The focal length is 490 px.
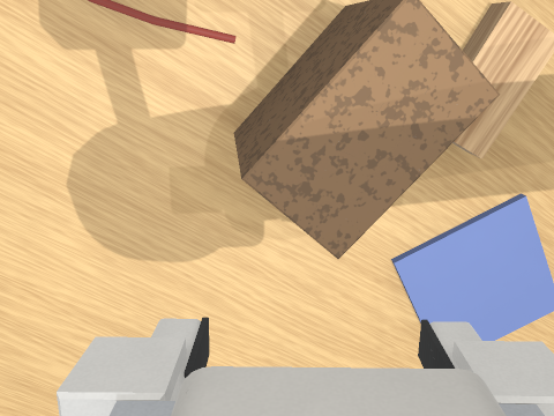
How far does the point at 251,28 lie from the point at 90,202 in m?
0.119

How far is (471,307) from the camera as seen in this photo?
0.966 feet

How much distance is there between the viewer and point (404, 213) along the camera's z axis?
0.274 metres

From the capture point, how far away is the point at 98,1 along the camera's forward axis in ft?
0.717

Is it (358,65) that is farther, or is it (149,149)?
(149,149)

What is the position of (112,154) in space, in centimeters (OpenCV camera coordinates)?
(-8.2, -2.7, 24.5)

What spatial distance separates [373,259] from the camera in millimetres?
281

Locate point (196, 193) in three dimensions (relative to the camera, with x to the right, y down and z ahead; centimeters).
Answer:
(-4.2, -0.8, 25.6)

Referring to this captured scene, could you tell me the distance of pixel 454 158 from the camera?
26.6 cm

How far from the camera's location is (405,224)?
0.906 feet

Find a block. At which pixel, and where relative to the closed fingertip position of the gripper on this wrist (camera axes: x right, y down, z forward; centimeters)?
(507,66), offset (10.1, -10.7, 8.9)

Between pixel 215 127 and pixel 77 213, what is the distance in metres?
0.083

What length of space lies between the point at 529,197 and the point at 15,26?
28.0 centimetres

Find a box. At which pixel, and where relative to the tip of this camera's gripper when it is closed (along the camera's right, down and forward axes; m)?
(360,119), offset (0.017, -0.068, 0.019)

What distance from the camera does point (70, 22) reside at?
0.223 m

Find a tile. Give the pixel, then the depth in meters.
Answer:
(483, 273), 0.287 meters

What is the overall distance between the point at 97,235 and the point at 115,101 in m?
0.071

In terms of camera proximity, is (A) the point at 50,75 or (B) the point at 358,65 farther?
(A) the point at 50,75

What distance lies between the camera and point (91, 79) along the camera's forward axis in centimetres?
23.2
